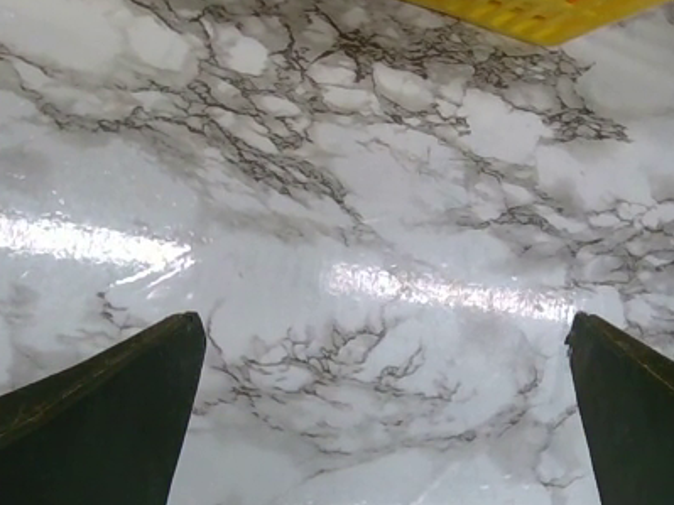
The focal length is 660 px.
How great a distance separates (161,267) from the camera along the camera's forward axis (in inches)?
13.51

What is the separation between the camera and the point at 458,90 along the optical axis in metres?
0.40

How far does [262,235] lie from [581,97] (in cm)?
23.0

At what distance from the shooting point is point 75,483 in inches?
3.94

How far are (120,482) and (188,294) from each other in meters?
0.23

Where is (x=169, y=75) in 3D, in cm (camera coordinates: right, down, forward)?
(-8.6, -9.2, 35.2)

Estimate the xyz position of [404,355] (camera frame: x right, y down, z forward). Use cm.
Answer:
(3.9, 5.8, 37.3)

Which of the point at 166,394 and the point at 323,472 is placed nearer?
the point at 166,394

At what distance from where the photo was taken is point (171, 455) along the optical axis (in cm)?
13.8

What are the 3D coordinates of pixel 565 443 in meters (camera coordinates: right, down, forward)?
(0.141, 0.118, 0.395)

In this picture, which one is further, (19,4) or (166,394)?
(19,4)

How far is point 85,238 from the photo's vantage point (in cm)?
33.5

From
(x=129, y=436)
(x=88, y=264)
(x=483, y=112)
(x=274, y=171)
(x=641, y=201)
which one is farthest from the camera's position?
(x=641, y=201)

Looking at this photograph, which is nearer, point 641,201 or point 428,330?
point 428,330

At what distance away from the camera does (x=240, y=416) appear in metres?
0.35

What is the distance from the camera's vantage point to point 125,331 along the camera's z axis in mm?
336

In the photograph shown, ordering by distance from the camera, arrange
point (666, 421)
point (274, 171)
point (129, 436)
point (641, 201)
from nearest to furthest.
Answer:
point (666, 421), point (129, 436), point (274, 171), point (641, 201)

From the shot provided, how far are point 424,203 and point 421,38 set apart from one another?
101 mm

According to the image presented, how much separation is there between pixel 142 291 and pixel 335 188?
0.374ft

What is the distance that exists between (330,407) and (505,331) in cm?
11.5

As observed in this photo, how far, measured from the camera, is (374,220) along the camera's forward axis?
14.77 inches

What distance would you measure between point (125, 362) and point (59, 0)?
285 mm

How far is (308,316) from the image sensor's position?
36.0 cm
